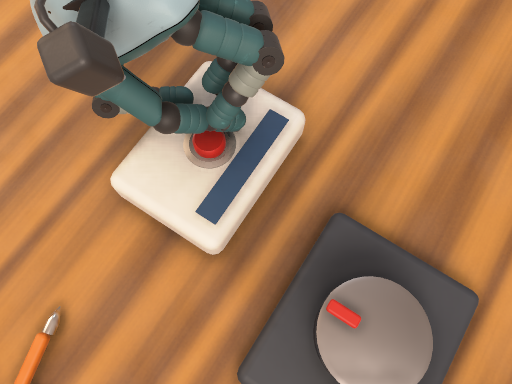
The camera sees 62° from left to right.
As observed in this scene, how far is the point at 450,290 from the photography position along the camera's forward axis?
10.78 inches

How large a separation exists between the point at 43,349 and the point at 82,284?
4.5cm

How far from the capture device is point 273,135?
11.40 inches

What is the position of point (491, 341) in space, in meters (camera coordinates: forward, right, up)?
(0.277, 0.154, -0.098)

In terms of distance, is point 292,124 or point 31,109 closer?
point 292,124

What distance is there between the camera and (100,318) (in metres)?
0.279

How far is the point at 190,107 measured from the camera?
0.846ft

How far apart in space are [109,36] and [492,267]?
0.280 m

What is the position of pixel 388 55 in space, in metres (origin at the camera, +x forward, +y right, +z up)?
(0.351, 0.110, 0.113)

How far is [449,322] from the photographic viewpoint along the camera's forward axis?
26.7 centimetres

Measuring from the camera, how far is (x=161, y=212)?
0.900 ft

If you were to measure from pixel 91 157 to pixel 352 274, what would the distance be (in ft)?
0.679

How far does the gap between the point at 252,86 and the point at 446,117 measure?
7.02 inches

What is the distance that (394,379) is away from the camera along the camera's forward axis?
23.2 centimetres

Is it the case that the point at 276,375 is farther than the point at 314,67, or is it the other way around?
the point at 314,67

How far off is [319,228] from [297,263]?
0.030 metres

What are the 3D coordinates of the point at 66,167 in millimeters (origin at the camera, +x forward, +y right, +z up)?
(315, -141, 18)

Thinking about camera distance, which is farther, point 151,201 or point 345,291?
point 151,201

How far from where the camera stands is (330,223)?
29.0 centimetres

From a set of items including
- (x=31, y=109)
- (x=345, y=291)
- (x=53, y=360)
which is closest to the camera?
(x=345, y=291)

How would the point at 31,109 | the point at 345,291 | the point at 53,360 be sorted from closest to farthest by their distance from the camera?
the point at 345,291 → the point at 53,360 → the point at 31,109

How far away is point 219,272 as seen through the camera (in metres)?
0.290

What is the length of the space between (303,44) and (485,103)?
153 millimetres
